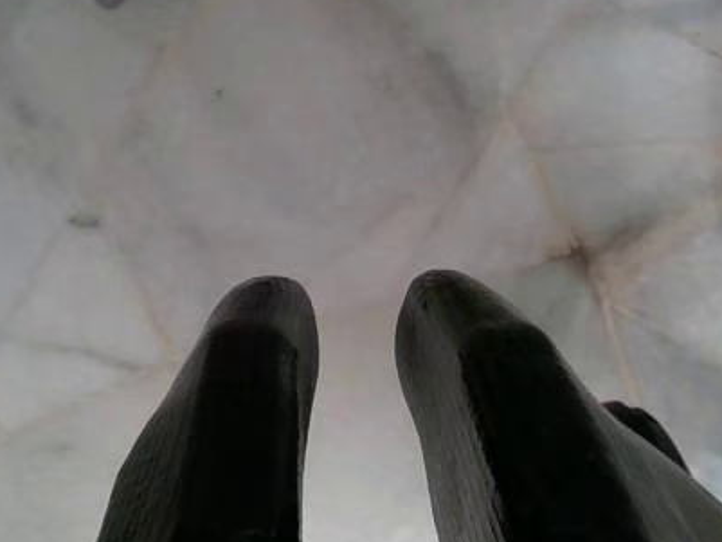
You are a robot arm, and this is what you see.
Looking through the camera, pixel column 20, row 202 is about 737 millimetres away.
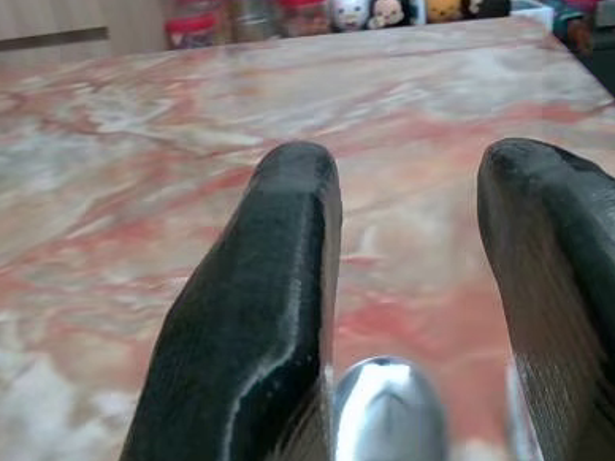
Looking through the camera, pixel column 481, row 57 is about 631 millimetres away.
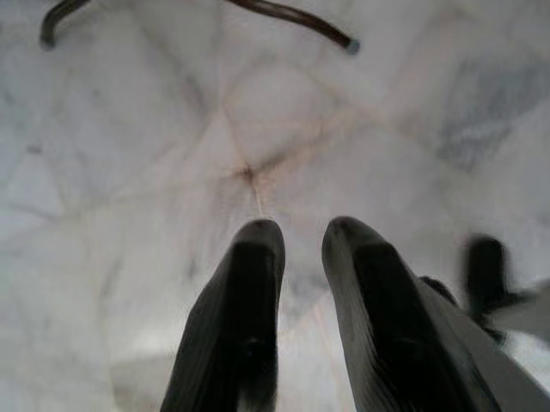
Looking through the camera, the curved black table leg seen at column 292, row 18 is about 595 millimetres away.
